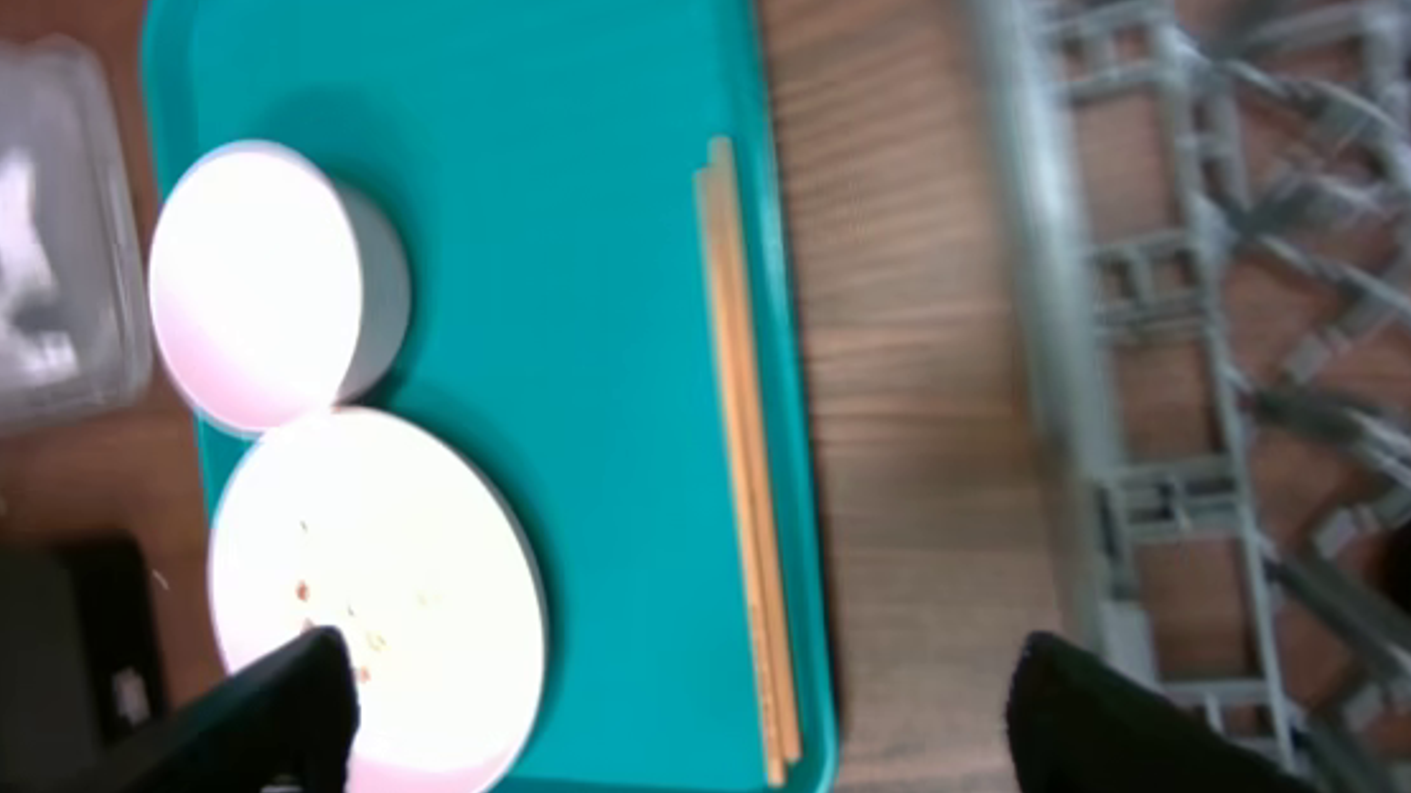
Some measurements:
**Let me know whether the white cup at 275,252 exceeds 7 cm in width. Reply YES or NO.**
YES

